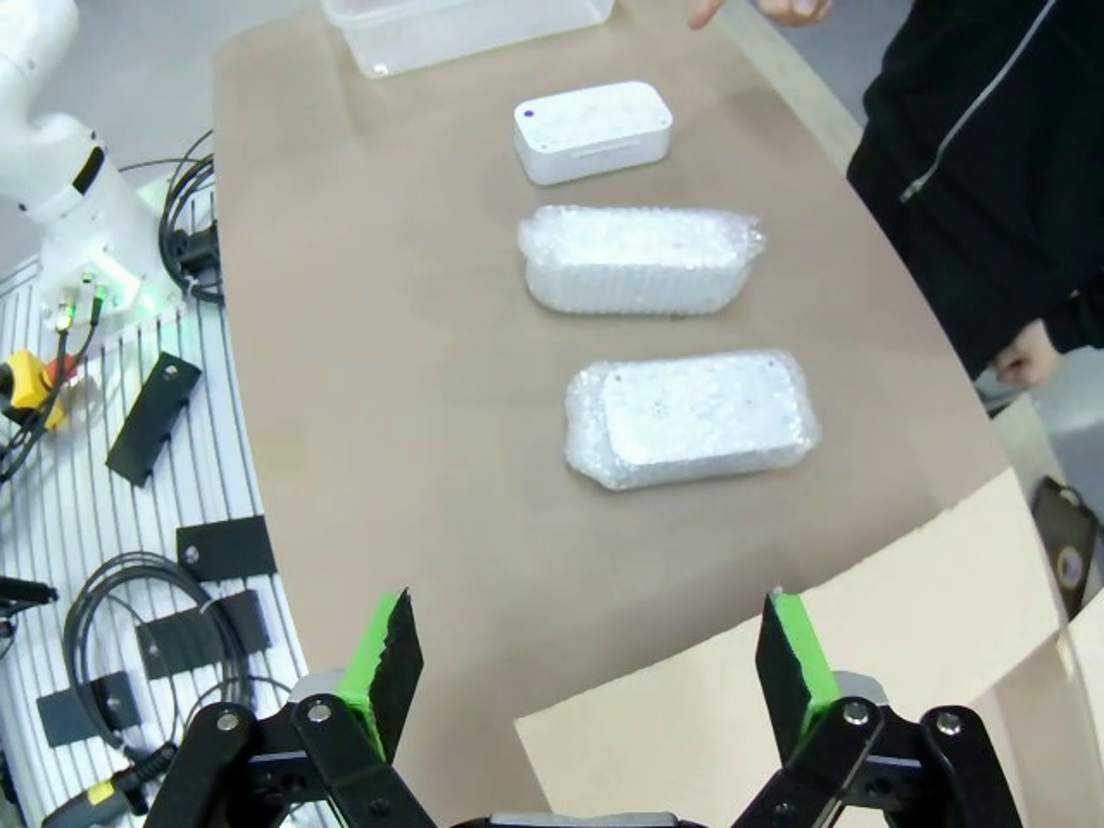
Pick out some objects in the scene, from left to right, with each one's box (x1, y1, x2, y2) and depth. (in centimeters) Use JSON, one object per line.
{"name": "black plastic plate", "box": [36, 673, 141, 747], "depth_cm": 48.2}
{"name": "black plastic plate", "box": [105, 352, 202, 486], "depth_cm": 60.8}
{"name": "black plastic plate", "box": [136, 590, 271, 680], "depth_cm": 52.2}
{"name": "black plastic plate", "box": [176, 516, 276, 581], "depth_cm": 55.7}
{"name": "cardboard sheet", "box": [216, 0, 1007, 825], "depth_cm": 47.0}
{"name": "white plastic box", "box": [514, 81, 673, 186], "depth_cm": 49.8}
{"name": "cardboard sheet", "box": [518, 471, 1059, 825], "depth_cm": 30.1}
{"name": "bubble-wrapped white box", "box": [519, 207, 764, 316], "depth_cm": 42.0}
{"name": "bubble-wrapped white box", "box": [566, 350, 821, 490], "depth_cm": 40.6}

